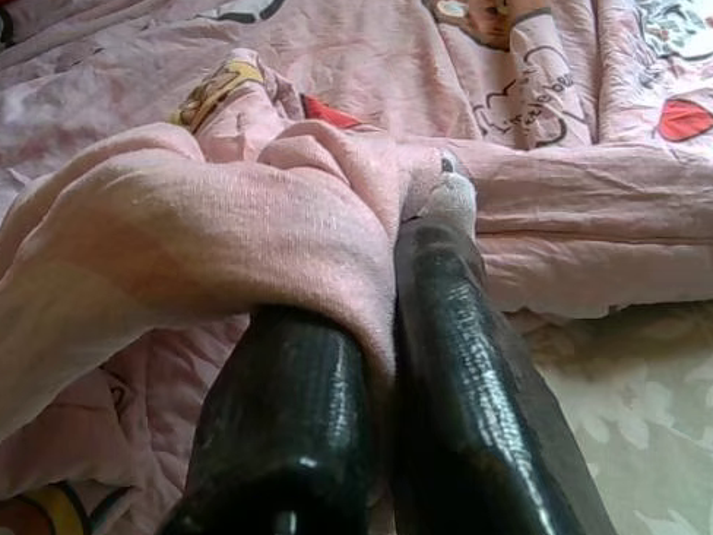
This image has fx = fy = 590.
What's the range from the camera to point column 684, row 443? Answer in centimetres. Return JSON.
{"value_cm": 38.0}
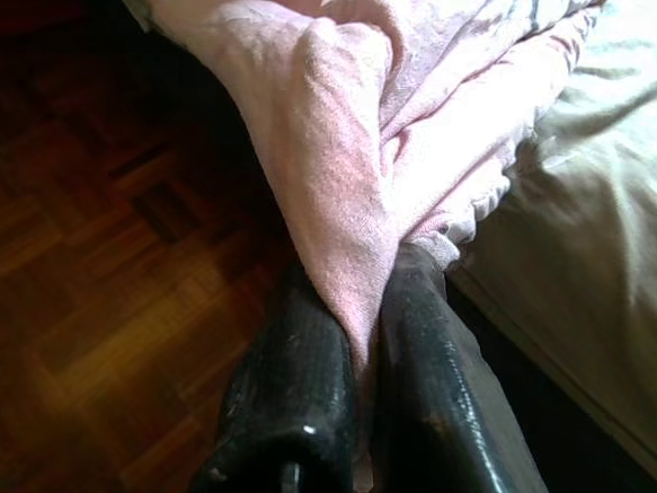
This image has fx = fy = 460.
What's the range from the camera to point column 520, row 325? Answer in centimetres. Return JSON.
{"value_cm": 51.4}
